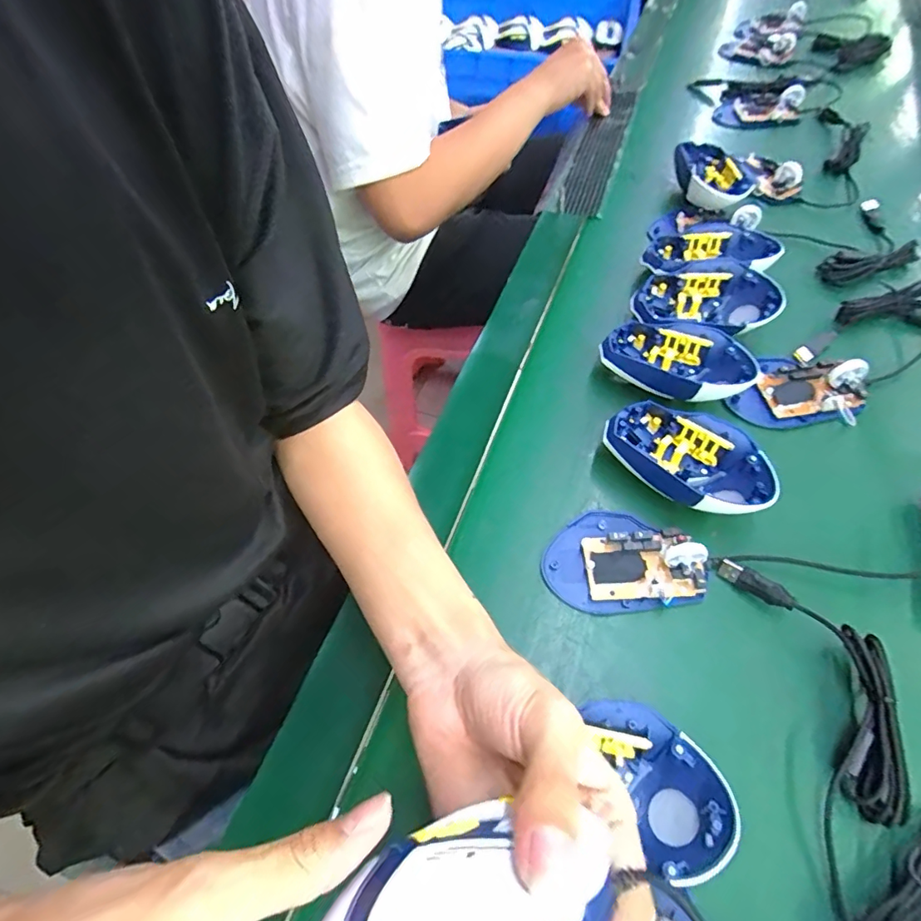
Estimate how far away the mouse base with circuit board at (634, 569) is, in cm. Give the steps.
Edges: (540, 561), (707, 560)
Actual size ~ 11.6 cm
Size in the image = sqrt((707 - 540)**2 + (561 - 560)**2) = 167 px
Focal length ~ 510 px
Distance = focal length * actual size / size in the image = 510 * 11.6 / 167 = 35.4 cm
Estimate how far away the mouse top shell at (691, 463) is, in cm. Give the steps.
Edges: (606, 422), (779, 494)
Actual size ~ 14.1 cm
Size in the image = sqrt((779 - 606)**2 + (494 - 422)**2) = 187 px
Distance = focal length * actual size / size in the image = 510 * 14.1 / 187 = 38.5 cm
